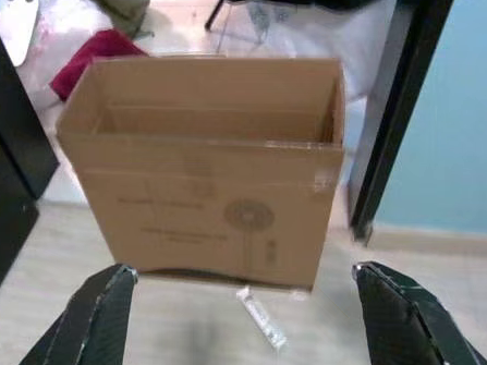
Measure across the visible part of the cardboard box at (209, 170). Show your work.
Real span ≈ 39.2 cm
Edge pixels: (74, 168), (338, 173)
Span in pixels = √((338 - 74)² + (173 - 168)²) = 264 px
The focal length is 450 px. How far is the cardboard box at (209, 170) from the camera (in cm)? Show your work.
Depth = focal length × real span / span in pixels = 450 × 39.2 / 264 = 66.8 cm
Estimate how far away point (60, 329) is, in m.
0.081
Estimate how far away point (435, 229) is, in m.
0.887
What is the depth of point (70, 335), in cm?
7.9
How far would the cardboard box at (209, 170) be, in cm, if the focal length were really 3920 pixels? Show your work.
Depth = focal length × real span / span in pixels = 3920 × 39.2 / 264 = 582.1 cm
